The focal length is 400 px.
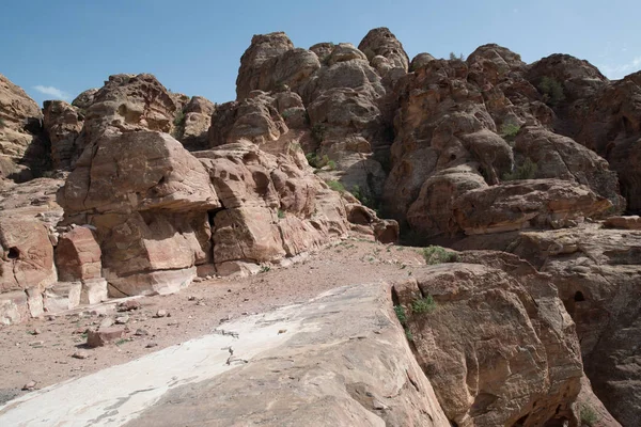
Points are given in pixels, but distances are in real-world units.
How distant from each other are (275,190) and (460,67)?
1830 cm

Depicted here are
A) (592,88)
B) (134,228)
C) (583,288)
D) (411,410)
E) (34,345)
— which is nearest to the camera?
(411,410)

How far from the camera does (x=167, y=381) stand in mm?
3607

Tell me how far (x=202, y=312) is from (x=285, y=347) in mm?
3569

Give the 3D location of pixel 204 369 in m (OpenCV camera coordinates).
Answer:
(-1.09, 1.47, 3.79)

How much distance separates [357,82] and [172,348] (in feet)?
91.4

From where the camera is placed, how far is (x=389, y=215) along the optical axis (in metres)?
21.7

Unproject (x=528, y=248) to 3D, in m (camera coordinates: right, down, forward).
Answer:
(6.36, 1.06, 12.38)

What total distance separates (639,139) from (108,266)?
2583 cm

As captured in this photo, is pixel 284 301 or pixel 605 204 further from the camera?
pixel 605 204

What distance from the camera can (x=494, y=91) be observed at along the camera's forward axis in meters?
25.8

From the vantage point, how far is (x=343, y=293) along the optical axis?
6789 millimetres

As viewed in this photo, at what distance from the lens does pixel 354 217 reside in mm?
18328

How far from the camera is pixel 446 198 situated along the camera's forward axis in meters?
18.2

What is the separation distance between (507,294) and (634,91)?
25093 millimetres

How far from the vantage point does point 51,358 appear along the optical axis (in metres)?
5.19

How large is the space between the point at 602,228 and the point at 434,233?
657cm

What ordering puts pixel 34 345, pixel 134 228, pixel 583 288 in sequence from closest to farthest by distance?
1. pixel 34 345
2. pixel 134 228
3. pixel 583 288

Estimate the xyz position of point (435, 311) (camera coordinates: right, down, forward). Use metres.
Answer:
(1.77, 1.50, 6.22)

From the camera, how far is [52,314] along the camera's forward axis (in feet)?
22.8

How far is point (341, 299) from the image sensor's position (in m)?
6.16

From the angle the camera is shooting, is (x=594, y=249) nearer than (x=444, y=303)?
No

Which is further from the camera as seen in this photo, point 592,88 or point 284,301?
point 592,88
